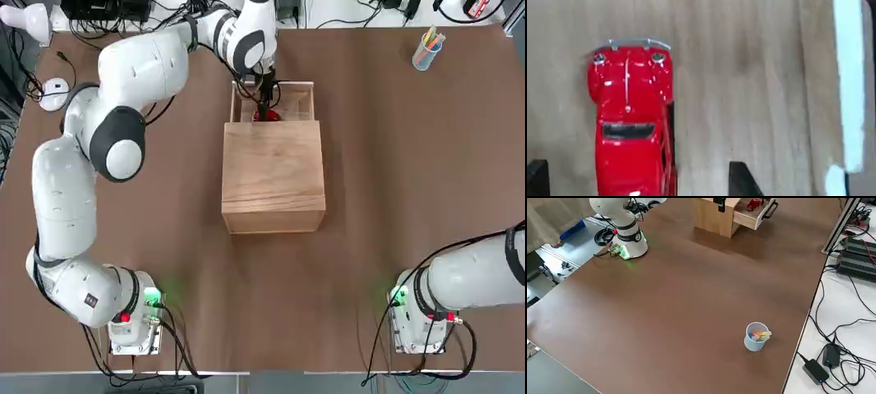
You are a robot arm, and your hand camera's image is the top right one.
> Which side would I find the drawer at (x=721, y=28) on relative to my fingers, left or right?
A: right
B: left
A: right
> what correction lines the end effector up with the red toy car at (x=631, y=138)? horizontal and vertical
0.1 inches left; 0.7 inches up
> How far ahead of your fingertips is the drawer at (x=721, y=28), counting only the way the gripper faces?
0.8 inches
